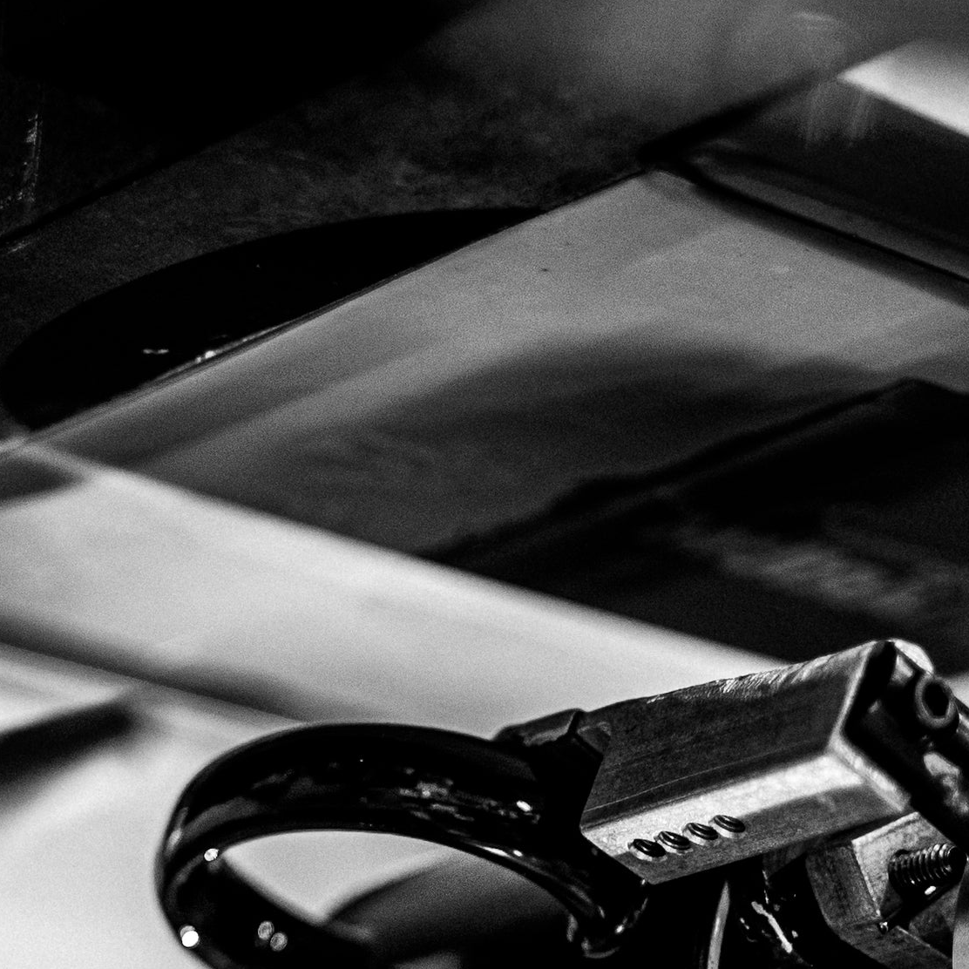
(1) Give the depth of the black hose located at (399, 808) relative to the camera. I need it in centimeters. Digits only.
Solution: 90.0
